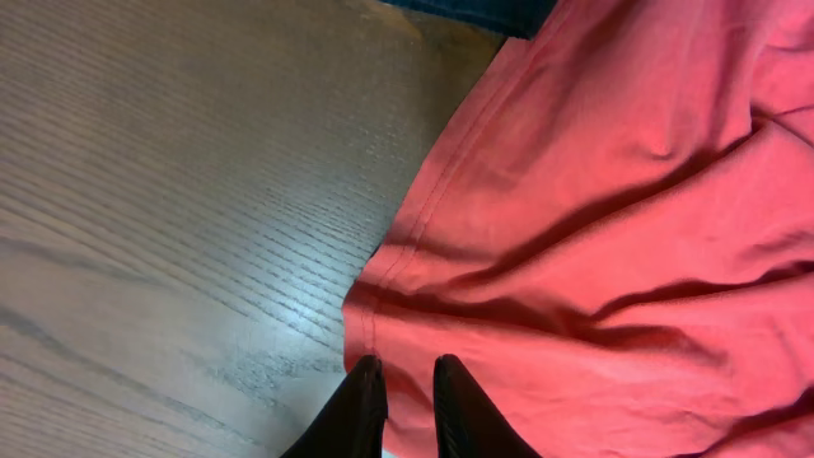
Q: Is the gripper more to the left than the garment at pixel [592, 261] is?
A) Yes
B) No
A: A) Yes
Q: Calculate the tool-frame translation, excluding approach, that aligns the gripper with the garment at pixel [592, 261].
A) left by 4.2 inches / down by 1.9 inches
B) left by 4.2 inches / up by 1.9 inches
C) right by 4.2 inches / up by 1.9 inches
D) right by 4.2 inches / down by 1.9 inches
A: D) right by 4.2 inches / down by 1.9 inches
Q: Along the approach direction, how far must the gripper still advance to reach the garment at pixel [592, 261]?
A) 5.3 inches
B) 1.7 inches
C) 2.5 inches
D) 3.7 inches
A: A) 5.3 inches
